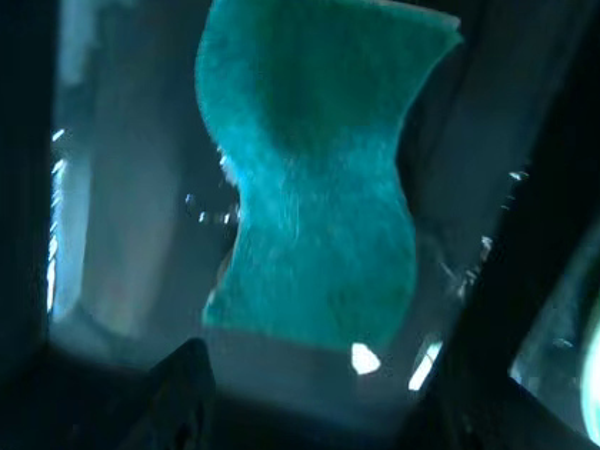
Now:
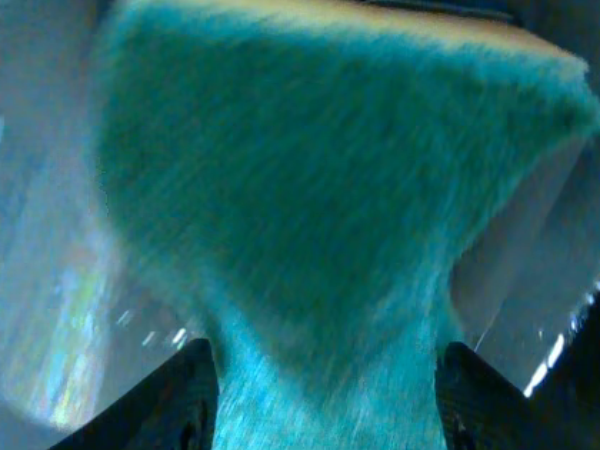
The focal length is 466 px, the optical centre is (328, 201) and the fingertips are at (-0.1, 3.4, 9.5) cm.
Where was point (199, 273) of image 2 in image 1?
[248, 125]
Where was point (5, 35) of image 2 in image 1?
[155, 5]
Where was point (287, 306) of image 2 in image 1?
[295, 143]
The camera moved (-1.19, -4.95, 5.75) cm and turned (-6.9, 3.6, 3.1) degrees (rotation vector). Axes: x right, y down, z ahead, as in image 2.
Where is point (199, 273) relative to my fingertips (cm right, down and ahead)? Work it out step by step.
Match in image 1: (248, 125)
Lens distortion: small
With the camera's turn undone = (248, 125) rotated by (6.9, -3.6, -3.1) degrees = (209, 70)
Shift in y = 70 - 273 = -203 px
Pixels from centre = 70 - 201 = -131 px
Depth = (focal length × move down - pixels from centre × move ahead) / shift = (466 × (-4.95) - (-131) × 5.75) / (-203) = (-2306.7 - (-753.25)) / (-203) = -1553.45 / (-203) = 7.7 cm
Right of the camera = (x - centre x) × depth / focal length = (199 - 328) × 7.7 / 466 = -2.1 cm
Down from the camera = (y - centre y) × depth / focal length = (273 - 201) × 7.7 / 466 = 1.2 cm
Offset = (right, down, depth) - fingertips = (-2.1, 1.2, 7.7) - (-0.1, 3.4, 9.5) = (-2.0, -2.2, -1.8) cm
Between the fingers? no
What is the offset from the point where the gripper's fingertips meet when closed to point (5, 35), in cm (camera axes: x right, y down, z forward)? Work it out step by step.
Match in image 1: (155, 5)
Lens distortion: small
With the camera's turn undone = (155, 5) rotated by (6.9, -3.6, -3.1) degrees = (96, -60)
Shift in y = -60 - 35 = -95 px
Pixels from centre = -60 - 201 = -261 px
Depth = (focal length × move down - pixels from centre × move ahead) / shift = (466 × (-4.95) - (-261) × 5.75) / (-95) = (-2306.7 - (-1500.75)) / (-95) = -805.95 / (-95) = 8.5 cm
Right of the camera = (x - centre x) × depth / focal length = (5 - 328) × 8.5 / 466 = -5.9 cm
Down from the camera = (y - centre y) × depth / focal length = (35 - 201) × 8.5 / 466 = -3.0 cm
Offset = (right, down, depth) - fingertips = (-5.9, -3.0, 8.5) - (-0.1, 3.4, 9.5) = (-5.8, -6.4, -1.0) cm
Between the fingers? no
